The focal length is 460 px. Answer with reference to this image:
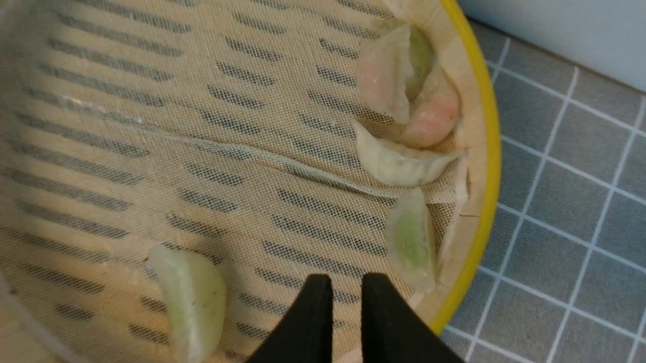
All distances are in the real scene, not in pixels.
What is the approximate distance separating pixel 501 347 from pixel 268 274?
0.452ft

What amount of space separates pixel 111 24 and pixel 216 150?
8.6cm

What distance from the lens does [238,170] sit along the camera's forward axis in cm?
24.9

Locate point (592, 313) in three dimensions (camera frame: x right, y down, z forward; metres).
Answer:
(0.156, 0.074, 0.265)

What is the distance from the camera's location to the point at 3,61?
23.4 cm

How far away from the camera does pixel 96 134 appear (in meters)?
0.241

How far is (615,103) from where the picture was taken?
0.277m

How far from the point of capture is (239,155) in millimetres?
249

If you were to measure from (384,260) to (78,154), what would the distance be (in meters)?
0.172

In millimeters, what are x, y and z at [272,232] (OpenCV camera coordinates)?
(-28, 26, 250)

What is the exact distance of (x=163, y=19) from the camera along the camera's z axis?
0.812 ft

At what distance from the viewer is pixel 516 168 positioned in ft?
0.877

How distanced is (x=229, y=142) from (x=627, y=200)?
236 mm

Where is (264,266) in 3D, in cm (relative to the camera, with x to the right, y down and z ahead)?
(-3.2, 4.4, 24.8)

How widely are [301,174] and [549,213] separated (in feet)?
0.480

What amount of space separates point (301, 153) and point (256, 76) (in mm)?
49

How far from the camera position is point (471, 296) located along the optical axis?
0.843ft

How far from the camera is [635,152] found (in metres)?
0.278
